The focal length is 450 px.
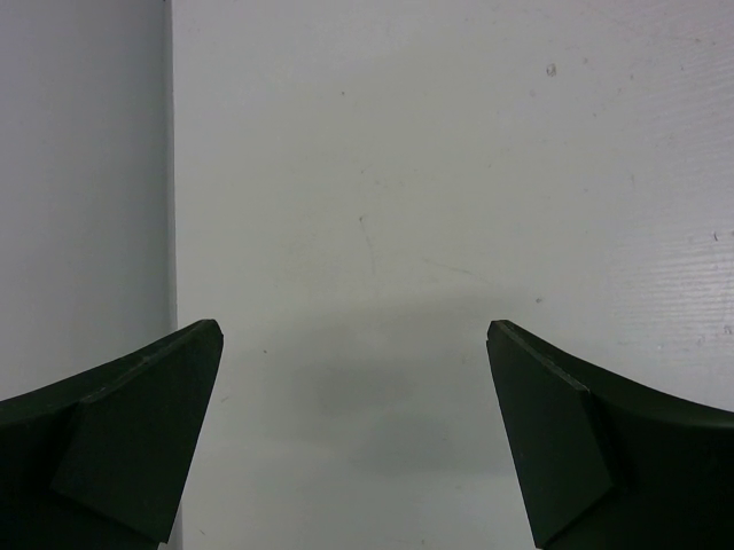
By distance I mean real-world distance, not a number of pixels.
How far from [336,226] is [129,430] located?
0.224 meters

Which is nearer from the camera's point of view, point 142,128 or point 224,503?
point 224,503

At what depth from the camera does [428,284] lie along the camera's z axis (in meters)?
0.271

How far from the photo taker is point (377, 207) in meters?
0.292

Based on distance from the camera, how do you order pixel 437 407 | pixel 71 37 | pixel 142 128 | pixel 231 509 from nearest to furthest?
1. pixel 437 407
2. pixel 231 509
3. pixel 71 37
4. pixel 142 128

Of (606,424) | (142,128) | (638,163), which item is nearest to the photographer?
(606,424)

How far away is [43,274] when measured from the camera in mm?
377

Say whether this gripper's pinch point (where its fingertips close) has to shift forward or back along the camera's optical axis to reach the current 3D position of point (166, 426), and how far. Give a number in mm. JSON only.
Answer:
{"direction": "back", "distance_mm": 39}

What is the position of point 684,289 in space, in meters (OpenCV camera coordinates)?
(0.152, 0.007, 0.212)

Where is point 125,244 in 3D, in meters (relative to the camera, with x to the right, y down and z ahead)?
(-0.252, -0.031, 0.450)

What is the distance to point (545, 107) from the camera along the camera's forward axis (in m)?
0.249

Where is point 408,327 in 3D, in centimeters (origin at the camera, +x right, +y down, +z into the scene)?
(2.4, 3.2, 27.5)

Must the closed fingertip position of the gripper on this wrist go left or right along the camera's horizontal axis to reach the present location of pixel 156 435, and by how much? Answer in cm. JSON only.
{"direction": "left", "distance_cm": 4.6}

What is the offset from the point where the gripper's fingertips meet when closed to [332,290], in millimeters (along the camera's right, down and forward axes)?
(-21, -6, 153)

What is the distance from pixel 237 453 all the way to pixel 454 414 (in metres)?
0.171

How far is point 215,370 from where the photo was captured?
0.145 metres

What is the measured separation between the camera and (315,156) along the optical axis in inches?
12.53

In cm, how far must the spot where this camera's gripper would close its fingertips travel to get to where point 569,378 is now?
7.6

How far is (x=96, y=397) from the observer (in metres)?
0.083

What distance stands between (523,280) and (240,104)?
262 mm

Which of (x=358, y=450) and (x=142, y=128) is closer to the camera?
(x=358, y=450)

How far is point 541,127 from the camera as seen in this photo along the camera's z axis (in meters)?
0.249

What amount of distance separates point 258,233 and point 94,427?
0.865ft

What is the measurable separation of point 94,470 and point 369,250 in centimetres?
22.3

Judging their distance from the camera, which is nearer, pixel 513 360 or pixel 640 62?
pixel 513 360

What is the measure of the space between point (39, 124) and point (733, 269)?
0.519 metres

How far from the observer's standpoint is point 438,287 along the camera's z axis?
0.268m
